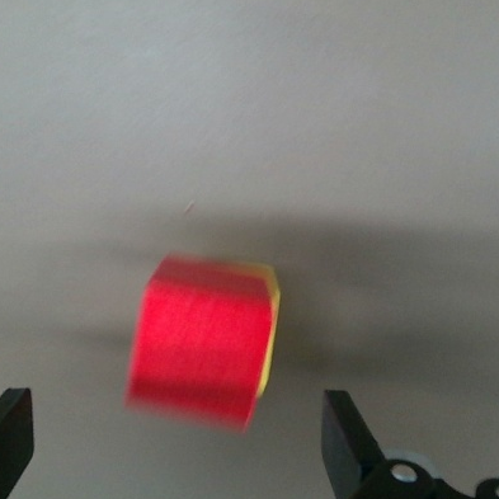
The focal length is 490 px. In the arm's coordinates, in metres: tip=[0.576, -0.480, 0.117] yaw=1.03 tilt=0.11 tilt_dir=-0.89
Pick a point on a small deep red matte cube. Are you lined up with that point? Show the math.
Small deep red matte cube: pixel (207, 323)
Going straight down, the gripper lands at: (185, 362)
Gap right in the picture ≈ 0.008 m
Gap up in the picture ≈ 0.015 m
Picture right, in the arm's axes = (cos(yaw), sin(yaw)) = (cos(1.03), sin(1.03)) = (0.515, 0.857)
Picture up, in the arm's axes = (-sin(yaw), cos(yaw)) = (-0.857, 0.515)
Move = gap right × picture right + gap up × picture up = 0.008 × (0.515, 0.857) + 0.015 × (-0.857, 0.515) = (-0.009, 0.015) m
Target = tip + move = (0.576, -0.480) + (-0.009, 0.015) = (0.567, -0.465) m
Distance to move = √((-0.009)² + 0.015²) = 0.017 m
Lined up (within 0.02 m)? 0.017 < 0.02, so yes
